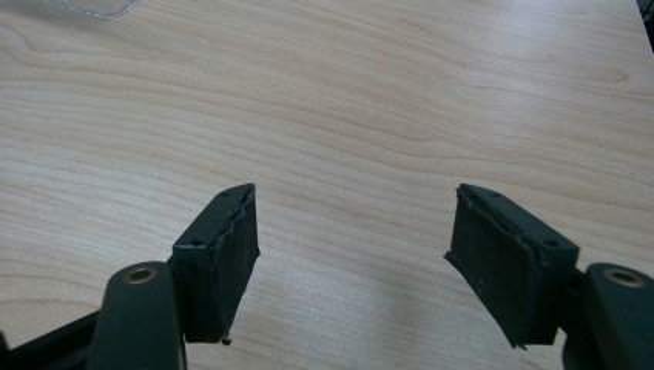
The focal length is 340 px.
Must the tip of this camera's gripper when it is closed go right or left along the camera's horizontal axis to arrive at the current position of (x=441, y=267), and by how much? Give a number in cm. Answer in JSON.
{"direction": "right", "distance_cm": 3.6}

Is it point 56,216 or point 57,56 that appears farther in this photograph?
point 57,56

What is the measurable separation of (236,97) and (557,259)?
0.15m

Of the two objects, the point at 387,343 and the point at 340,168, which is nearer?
the point at 387,343

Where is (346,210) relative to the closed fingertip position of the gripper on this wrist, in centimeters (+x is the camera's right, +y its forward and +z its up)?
(0.0, 3.0, -0.4)

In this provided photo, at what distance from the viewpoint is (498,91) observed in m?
0.19

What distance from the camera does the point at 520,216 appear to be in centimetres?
7.6

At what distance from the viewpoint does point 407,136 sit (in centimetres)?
16.5

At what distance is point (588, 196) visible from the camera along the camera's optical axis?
15.2 centimetres

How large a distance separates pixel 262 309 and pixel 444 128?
121 millimetres

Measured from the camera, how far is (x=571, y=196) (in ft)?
0.50

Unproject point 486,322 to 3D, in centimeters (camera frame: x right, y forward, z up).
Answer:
(5.8, 12.1, -5.0)

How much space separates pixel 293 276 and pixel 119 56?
0.16m

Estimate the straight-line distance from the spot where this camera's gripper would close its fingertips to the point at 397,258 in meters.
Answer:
0.04

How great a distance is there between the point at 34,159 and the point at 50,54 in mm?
73

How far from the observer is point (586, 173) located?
0.522 feet

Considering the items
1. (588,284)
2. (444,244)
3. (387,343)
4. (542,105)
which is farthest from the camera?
(542,105)

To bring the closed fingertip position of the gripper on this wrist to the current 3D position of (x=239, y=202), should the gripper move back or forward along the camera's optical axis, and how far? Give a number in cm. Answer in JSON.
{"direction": "back", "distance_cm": 2.6}

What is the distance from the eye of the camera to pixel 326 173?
15.1 cm

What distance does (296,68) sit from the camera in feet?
0.61

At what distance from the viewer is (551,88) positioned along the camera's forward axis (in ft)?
0.62

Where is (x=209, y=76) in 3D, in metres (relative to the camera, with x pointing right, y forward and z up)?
(-0.063, 0.180, 0.058)

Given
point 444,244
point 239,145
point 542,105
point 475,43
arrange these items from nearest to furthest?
1. point 444,244
2. point 239,145
3. point 542,105
4. point 475,43

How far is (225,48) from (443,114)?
128 millimetres

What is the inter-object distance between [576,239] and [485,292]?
0.09m

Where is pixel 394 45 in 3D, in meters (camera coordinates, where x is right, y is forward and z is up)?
(0.041, 0.203, 0.084)
